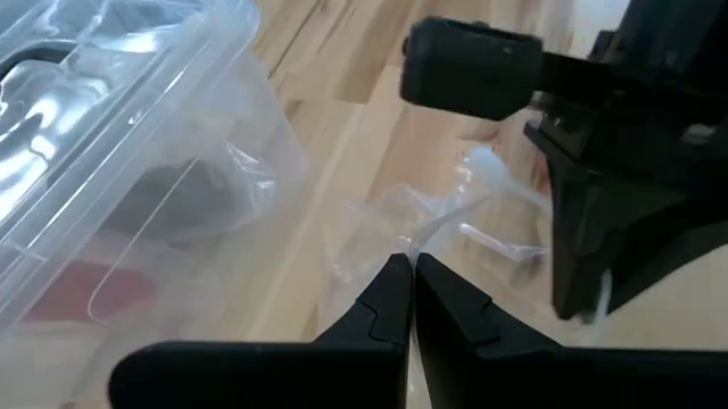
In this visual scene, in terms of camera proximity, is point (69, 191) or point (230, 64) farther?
point (230, 64)

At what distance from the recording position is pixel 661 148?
0.360 feet

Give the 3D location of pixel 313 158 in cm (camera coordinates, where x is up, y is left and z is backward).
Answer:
(4.5, 4.9, -33.4)

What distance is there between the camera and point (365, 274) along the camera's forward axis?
0.883 feet

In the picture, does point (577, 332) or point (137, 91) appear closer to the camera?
point (137, 91)

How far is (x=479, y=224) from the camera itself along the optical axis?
270 mm

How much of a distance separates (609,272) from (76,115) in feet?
0.83

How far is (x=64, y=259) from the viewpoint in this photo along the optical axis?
15.2 centimetres

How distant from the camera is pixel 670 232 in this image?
0.428ft

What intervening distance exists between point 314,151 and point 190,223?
0.410ft

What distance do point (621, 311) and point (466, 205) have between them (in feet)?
0.39

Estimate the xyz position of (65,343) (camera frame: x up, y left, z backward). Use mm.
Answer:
(-109, 242, -292)

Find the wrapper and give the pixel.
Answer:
[438,227]

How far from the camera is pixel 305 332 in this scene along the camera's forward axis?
0.26 meters

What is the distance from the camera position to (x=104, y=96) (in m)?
0.18

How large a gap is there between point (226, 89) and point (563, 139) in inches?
6.89

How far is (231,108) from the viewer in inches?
8.87

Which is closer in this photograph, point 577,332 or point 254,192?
point 577,332
